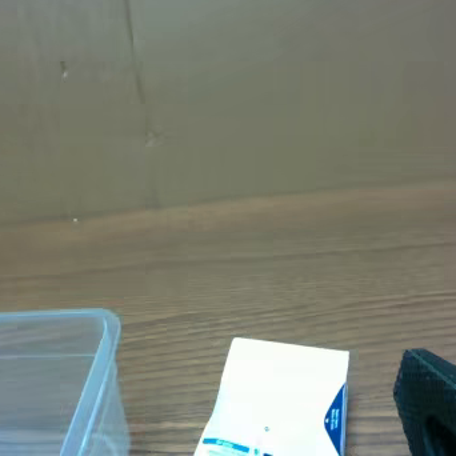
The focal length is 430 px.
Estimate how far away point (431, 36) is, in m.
0.535
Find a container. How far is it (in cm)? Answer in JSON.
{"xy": [52, 404], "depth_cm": 31.5}
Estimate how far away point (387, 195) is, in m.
0.581
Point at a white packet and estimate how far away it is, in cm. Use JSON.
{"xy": [282, 404], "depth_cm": 26.1}
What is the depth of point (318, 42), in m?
0.547
